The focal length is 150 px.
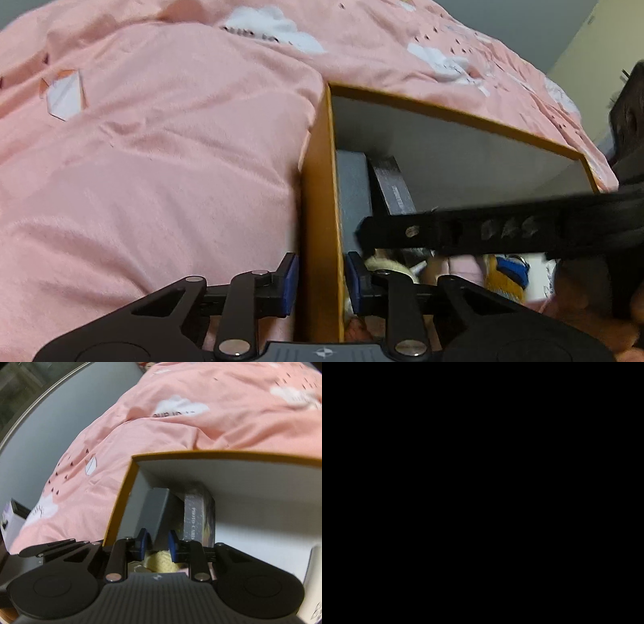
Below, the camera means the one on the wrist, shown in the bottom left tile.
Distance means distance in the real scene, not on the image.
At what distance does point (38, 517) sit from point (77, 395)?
1.266 m

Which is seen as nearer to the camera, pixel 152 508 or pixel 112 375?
pixel 152 508

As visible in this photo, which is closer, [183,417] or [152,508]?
[152,508]

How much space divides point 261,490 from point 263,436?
13.6 centimetres

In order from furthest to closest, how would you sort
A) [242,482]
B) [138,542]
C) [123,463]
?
1. [123,463]
2. [242,482]
3. [138,542]

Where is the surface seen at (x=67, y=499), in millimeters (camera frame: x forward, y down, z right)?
(350, 5, -244)

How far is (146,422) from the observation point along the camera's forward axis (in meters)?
0.310

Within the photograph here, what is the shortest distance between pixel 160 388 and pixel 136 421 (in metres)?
0.120

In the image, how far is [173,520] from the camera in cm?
18.1

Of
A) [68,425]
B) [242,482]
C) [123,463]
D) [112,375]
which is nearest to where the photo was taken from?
[242,482]

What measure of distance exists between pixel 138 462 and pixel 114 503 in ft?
0.251

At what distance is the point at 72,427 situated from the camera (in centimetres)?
107.6

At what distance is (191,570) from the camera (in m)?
0.060

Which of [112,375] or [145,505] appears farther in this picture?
[112,375]

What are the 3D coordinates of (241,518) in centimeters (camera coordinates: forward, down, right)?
(17.5, 2.8, 10.9)

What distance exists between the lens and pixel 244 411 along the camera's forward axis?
224 mm

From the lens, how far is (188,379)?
292 mm

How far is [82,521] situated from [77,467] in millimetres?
273

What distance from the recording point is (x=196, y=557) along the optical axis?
7.3cm

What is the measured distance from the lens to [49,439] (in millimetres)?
938

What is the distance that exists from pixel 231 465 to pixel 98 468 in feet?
0.947

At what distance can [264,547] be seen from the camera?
144mm

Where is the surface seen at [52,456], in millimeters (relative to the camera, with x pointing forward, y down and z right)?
(1003, -348, -889)
